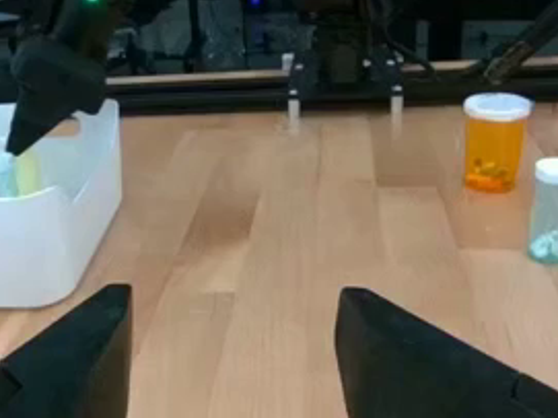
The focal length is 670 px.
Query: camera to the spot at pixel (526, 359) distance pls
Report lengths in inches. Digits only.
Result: 14.6
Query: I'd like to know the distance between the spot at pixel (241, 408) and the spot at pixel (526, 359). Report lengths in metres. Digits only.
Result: 0.151
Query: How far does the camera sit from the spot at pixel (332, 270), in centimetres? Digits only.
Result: 45.5
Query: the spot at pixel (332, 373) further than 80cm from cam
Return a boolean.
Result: false
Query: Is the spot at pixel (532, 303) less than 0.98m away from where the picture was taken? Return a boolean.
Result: true
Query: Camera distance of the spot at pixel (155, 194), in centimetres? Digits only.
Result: 57.1
